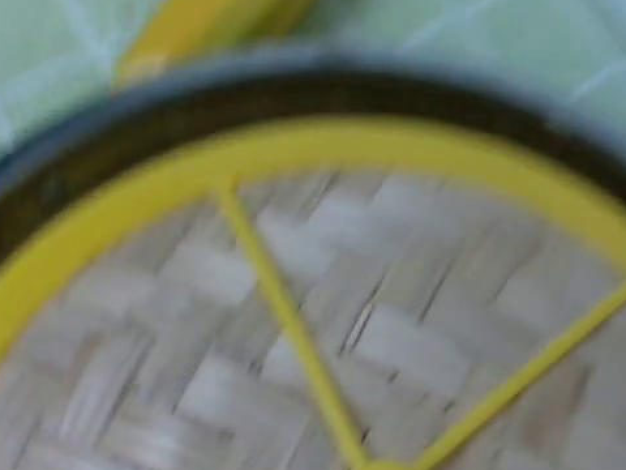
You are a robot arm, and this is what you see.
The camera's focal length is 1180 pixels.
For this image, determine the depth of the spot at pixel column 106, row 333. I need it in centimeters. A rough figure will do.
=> approximately 28 centimeters
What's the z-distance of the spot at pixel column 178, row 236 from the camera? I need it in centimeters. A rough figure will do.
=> approximately 29 centimeters
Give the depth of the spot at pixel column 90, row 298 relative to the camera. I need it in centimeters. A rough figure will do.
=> approximately 28 centimeters
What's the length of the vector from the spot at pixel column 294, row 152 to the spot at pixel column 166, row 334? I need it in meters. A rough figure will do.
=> approximately 0.06 meters
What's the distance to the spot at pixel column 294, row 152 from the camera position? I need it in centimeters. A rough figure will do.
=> approximately 30 centimeters
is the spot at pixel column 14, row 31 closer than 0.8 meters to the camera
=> yes
